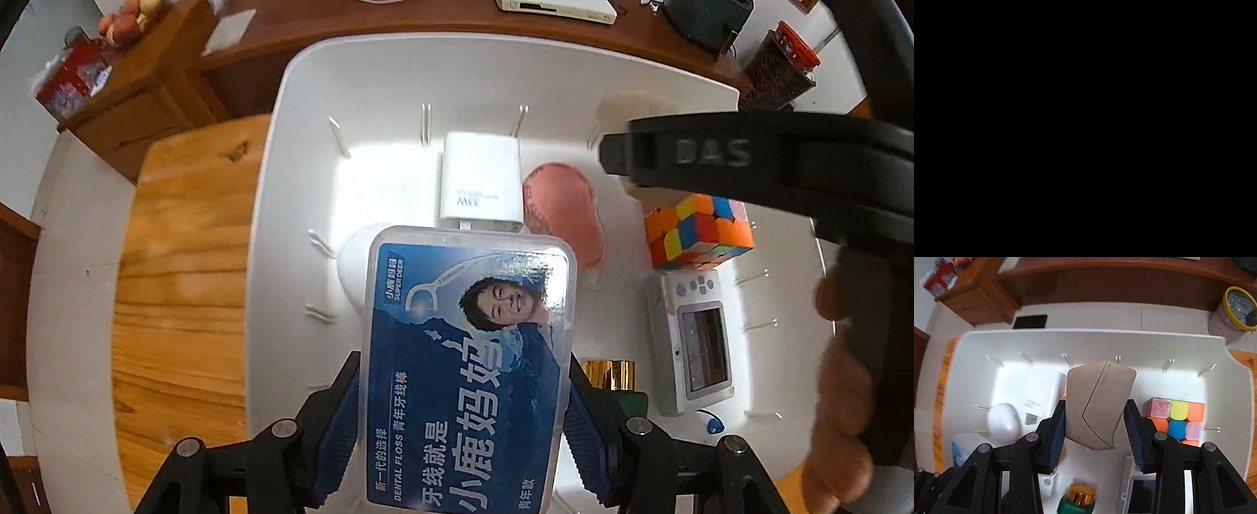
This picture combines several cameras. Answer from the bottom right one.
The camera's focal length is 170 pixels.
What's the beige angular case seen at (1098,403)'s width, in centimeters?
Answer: 3.9 centimeters
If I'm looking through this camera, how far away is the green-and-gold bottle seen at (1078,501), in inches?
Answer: 5.2 inches
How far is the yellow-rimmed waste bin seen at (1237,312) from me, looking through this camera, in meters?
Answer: 0.621 meters
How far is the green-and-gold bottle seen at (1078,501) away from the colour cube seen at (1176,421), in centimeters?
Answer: 13.1 centimeters
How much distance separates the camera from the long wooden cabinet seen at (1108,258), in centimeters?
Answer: 66.2 centimeters
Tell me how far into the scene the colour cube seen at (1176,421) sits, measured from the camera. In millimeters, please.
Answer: 131 millimeters
